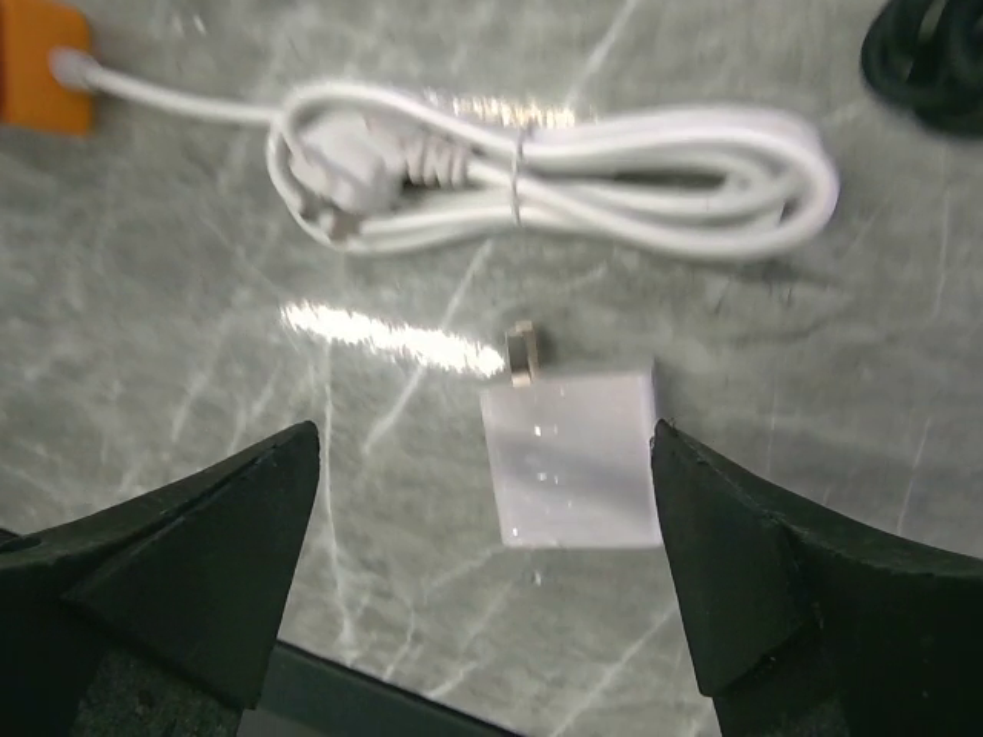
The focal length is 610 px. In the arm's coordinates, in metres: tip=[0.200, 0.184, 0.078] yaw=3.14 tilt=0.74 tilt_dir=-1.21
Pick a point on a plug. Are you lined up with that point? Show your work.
Plug: at (573, 461)
Spot straight below the gripper: (538, 391)
Error right in the picture ≈ 0.012 m
Error up in the picture ≈ -0.023 m
Picture right, in the arm's axes = (cos(yaw), sin(yaw)) = (cos(3.14), sin(3.14)) = (-1.000, 0.002)
Picture up, in the arm's axes = (-sin(yaw), cos(yaw)) = (-0.002, -1.000)
Move = error right × picture right + error up × picture up = 0.012 × (-1.000, 0.002) + (-0.023) × (-0.002, -1.000) = (-0.012, 0.023) m
New position = tip + move = (0.200, 0.184) + (-0.012, 0.023) = (0.188, 0.207) m
Length of the move = √((-0.012)² + 0.023²) = 0.026 m
Lined up (within 0.02 m)? 0.026 ≥ 0.02, so no
